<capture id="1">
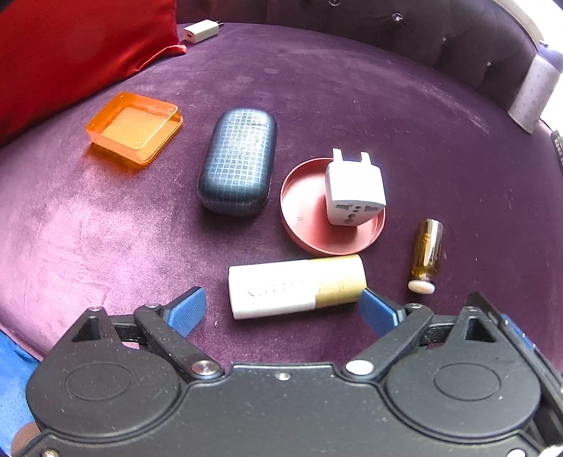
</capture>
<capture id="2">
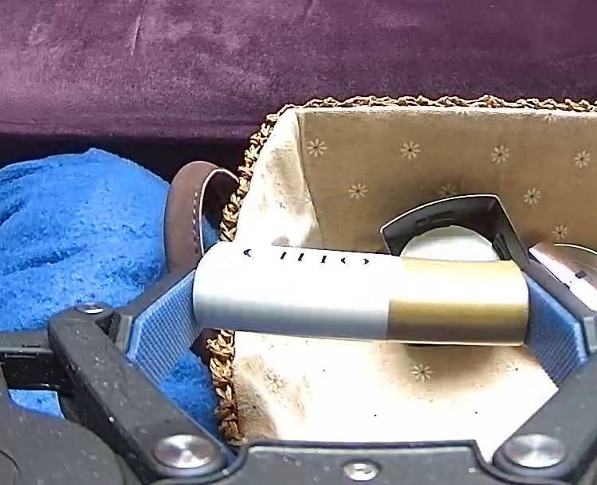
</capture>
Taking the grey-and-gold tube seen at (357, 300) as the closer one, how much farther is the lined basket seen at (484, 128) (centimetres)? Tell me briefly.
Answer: About 15.0 centimeters.
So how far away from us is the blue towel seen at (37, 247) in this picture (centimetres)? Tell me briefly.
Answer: About 20.4 centimeters.
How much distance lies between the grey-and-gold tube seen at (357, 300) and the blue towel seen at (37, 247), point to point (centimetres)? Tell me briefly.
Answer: Estimated: 13.4 centimeters.
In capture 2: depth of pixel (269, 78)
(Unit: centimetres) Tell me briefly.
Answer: 28.9 centimeters or so.
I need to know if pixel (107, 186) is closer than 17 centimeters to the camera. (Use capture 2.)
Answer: Nope.
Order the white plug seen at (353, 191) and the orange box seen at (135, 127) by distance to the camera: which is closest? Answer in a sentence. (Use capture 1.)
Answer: The white plug is closest.
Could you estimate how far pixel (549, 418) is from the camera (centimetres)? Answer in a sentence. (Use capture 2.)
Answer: That's 6.6 centimeters.
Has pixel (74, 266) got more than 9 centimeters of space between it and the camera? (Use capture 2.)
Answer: Yep.
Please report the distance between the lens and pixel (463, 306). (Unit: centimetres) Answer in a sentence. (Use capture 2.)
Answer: It's about 12.3 centimeters away.
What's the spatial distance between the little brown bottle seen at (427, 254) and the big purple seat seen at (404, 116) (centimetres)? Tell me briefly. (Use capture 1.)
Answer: ~16.1 centimeters
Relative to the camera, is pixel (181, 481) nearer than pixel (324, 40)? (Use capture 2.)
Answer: Yep.
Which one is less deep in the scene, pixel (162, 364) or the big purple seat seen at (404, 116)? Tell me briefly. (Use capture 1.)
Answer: Going with pixel (162, 364).
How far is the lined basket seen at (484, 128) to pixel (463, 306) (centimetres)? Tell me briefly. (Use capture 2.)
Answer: Best guess: 17.6 centimeters.
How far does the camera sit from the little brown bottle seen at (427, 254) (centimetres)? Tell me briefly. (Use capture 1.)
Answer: Roughly 16.6 centimeters.
